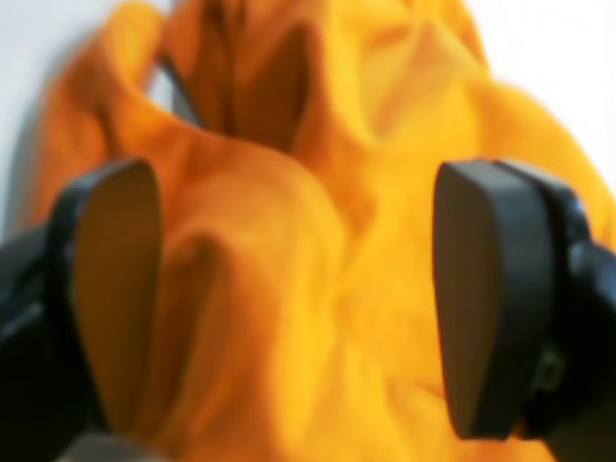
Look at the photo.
how far the spot at column 142, row 49 from the spot at column 361, row 225
(in meters) Number only. Answer: 0.076
Are the camera and the spot at column 339, row 87 less than 0.08 m apart? Write 1 for yes and 0 for no. Answer: 0
Find the depth of the spot at column 375, row 185. (in meters) Number only. Answer: 0.180
